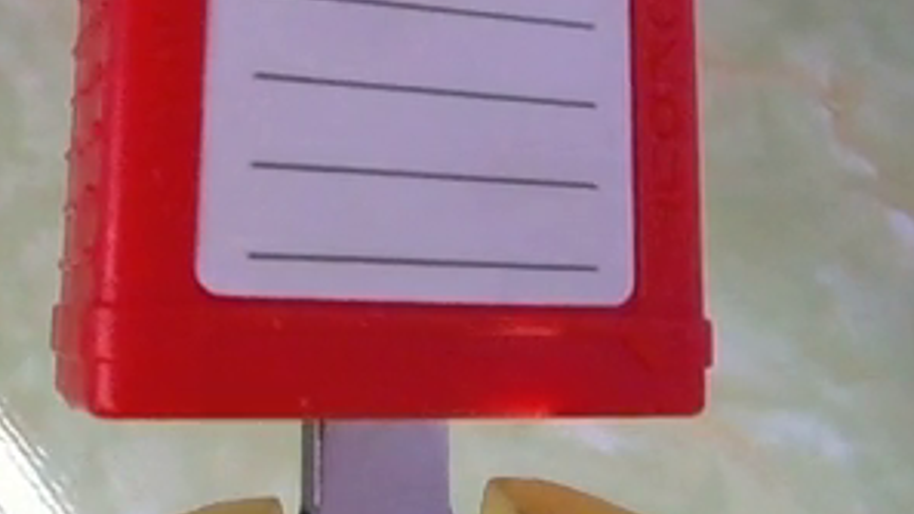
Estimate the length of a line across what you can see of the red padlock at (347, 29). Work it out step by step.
Actual span ≈ 3.8 cm
Edges: (81, 29), (693, 29)
Span in the image = 693 - 81 = 612 px
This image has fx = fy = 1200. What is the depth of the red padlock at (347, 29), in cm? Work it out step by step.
Depth = focal length · actual span / span in the image = 1200 · 3.8 / 612 = 7.5 cm
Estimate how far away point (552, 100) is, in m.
0.073
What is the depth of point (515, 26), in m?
0.073
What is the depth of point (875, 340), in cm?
27.9
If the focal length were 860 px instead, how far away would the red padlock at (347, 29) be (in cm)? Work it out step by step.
Depth = focal length · actual span / span in the image = 860 · 3.8 / 612 = 5.3 cm
